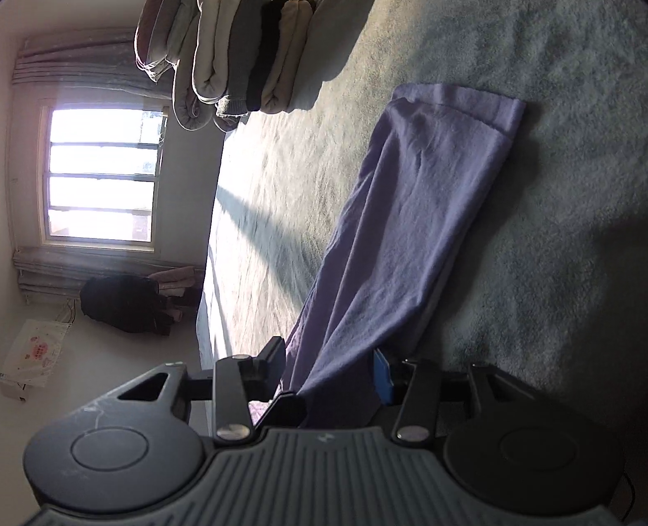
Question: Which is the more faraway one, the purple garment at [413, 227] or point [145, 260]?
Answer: point [145, 260]

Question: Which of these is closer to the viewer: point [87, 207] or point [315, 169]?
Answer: point [315, 169]

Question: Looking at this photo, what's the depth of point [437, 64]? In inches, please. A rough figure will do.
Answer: around 5 in

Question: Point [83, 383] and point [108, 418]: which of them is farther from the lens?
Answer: point [83, 383]

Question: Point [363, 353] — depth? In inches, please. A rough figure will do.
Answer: around 5 in

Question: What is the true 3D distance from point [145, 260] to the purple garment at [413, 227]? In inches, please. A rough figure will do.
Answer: around 120 in

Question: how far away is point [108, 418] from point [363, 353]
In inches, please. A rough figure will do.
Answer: around 4 in

